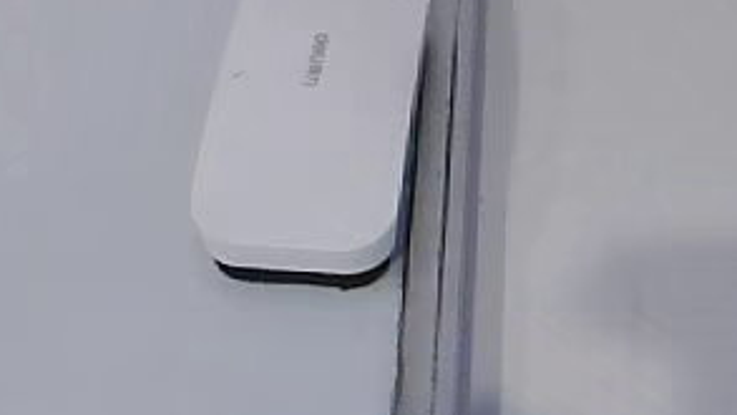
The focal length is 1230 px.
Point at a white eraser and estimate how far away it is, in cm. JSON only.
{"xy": [308, 129], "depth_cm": 36.7}
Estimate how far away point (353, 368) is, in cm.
34.8
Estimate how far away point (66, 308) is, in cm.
36.8
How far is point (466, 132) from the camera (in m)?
0.392
